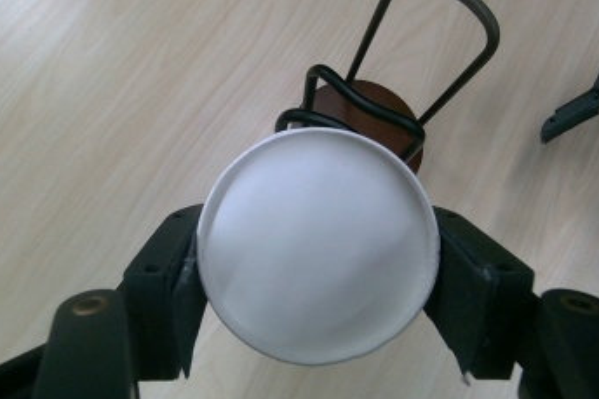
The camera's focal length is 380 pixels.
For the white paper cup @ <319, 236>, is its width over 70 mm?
nope
